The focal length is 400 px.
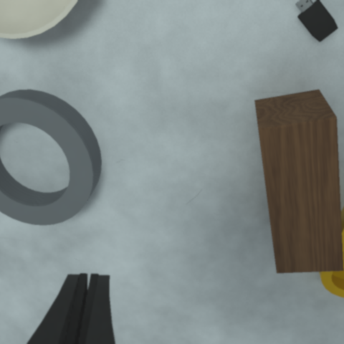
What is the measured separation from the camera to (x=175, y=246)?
0.363 metres

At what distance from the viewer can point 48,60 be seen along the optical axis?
30.0cm

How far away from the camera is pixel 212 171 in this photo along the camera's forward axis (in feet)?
1.064

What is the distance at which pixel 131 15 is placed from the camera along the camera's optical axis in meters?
0.278

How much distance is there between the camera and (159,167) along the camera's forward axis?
1.079ft

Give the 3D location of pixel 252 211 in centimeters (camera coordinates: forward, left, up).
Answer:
(33.6, -6.5, -3.2)

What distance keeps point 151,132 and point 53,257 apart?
171 millimetres

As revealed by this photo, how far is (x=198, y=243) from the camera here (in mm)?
358

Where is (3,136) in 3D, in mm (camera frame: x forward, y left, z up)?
(336, 145, 31)

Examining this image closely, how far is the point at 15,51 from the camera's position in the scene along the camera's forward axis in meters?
0.300

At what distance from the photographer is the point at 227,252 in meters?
0.358

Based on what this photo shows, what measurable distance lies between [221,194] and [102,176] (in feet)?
0.326

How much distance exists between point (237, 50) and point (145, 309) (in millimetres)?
262

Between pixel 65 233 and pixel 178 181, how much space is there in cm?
12.5

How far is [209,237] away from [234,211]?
35 millimetres

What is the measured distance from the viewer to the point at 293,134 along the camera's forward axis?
241mm

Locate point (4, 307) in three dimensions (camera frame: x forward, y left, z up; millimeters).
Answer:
(436, 187, -152)
